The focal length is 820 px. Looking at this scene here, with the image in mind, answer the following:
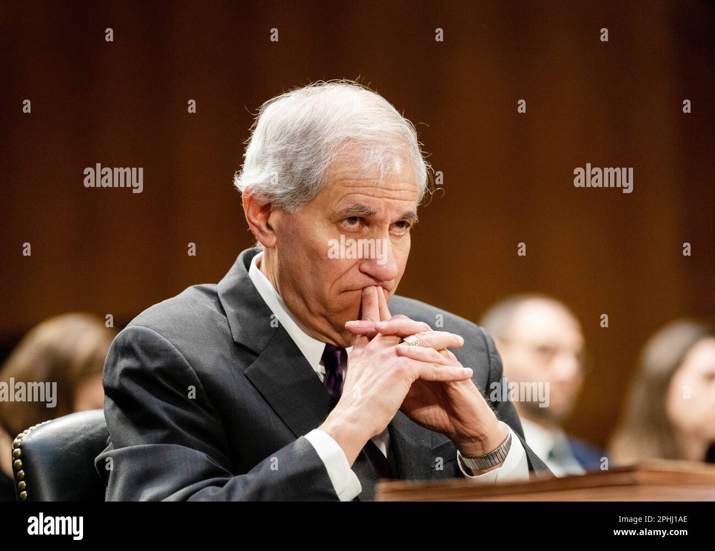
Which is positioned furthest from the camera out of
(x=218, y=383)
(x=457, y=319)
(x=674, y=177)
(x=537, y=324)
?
(x=674, y=177)

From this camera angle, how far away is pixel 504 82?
4.35 metres

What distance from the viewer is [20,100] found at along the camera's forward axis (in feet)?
12.5

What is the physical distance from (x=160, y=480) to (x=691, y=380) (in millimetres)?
2555

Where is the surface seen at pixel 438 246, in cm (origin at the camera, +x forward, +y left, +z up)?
(452, -45, 16)

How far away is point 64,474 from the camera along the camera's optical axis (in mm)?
1945

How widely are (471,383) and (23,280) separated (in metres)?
2.56

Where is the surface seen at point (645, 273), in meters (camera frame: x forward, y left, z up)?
(4.49, -1.58, 0.01)

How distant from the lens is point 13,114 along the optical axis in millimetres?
3812

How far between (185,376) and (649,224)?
11.0 feet

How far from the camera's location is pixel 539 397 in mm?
3744

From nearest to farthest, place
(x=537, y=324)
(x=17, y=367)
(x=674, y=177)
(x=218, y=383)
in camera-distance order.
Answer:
(x=218, y=383) < (x=17, y=367) < (x=537, y=324) < (x=674, y=177)

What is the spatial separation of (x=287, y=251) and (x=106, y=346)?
55.8 inches

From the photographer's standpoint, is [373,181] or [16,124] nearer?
[373,181]

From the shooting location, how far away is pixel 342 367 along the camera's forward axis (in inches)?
84.4

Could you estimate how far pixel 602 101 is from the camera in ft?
14.3

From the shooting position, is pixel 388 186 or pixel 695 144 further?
pixel 695 144

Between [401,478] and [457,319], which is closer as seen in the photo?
[401,478]

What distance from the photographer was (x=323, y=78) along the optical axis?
4.03 meters

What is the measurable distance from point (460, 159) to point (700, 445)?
1873 millimetres

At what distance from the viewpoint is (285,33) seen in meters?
4.02

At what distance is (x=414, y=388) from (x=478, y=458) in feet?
0.76

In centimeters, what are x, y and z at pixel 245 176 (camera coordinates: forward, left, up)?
(223, 31, 27)
